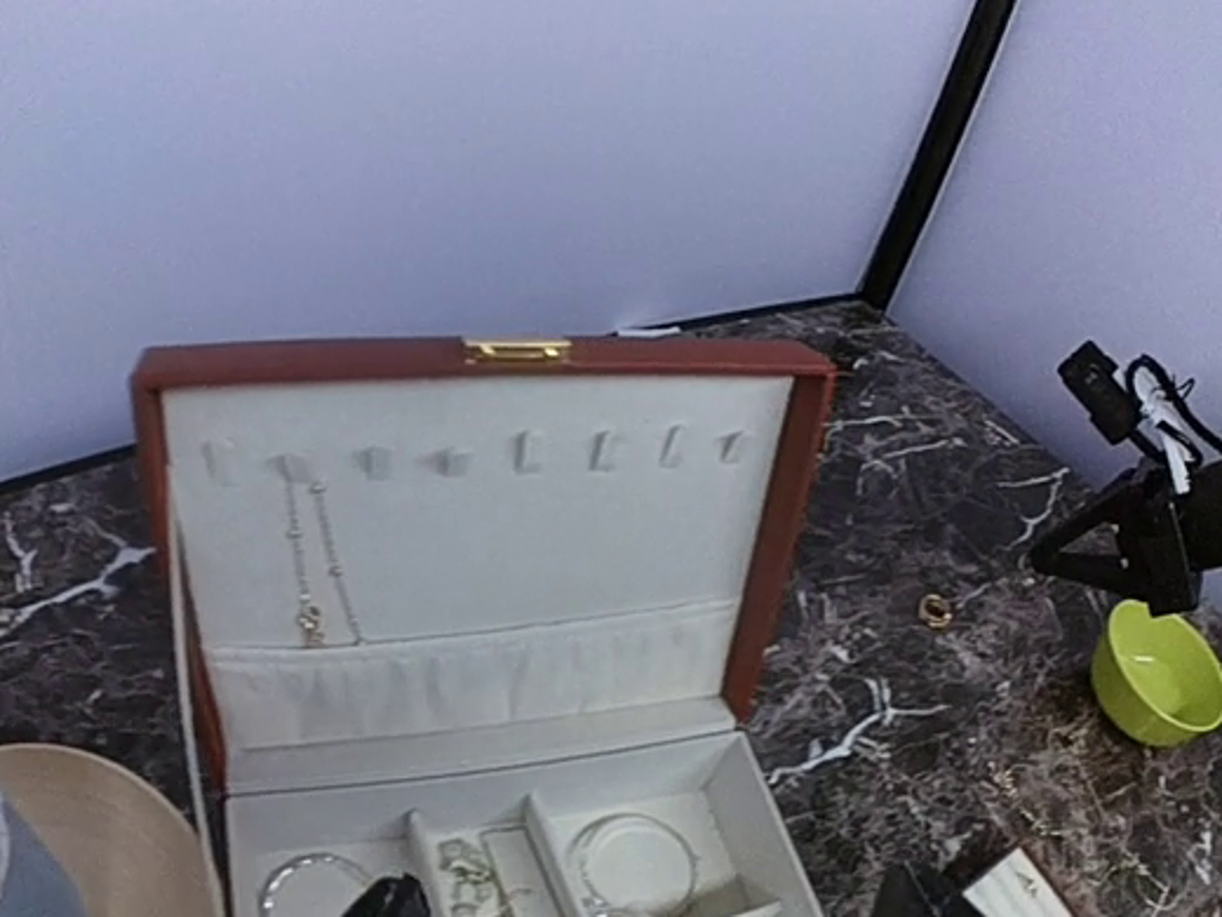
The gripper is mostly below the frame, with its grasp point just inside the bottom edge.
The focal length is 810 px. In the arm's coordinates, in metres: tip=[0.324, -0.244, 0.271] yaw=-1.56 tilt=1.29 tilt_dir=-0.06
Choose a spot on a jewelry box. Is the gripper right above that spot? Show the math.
Jewelry box: at (478, 577)
Going straight down, the gripper lands: below the image
Gap right in the image: about -0.032 m
Gap up in the image: about 0.161 m
Image right, in the arm's axes = (cos(yaw), sin(yaw)) = (cos(-1.56), sin(-1.56)) = (0.011, -1.000)
Image up, in the arm's axes = (-sin(yaw), cos(yaw)) = (1.000, 0.011)
Move = gap right * image right + gap up * image up = -0.032 * (0.011, -1.000) + 0.161 * (1.000, 0.011) = (0.161, 0.034) m
Goal = tip + move = (0.324, -0.244) + (0.161, 0.034) = (0.485, -0.210) m
Distance to move = sqrt(0.161^2 + 0.034^2) = 0.165 m
Lined up (within 0.02 m)? 0.165 >= 0.02, so no
